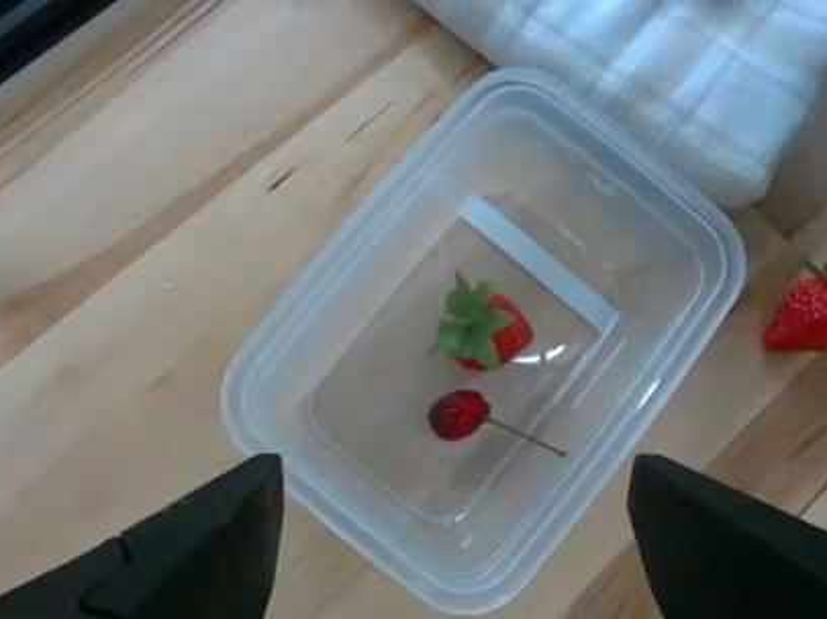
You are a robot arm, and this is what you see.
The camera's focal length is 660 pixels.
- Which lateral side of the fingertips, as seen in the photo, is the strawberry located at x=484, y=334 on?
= right
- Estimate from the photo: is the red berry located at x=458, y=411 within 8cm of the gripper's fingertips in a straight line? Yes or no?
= no
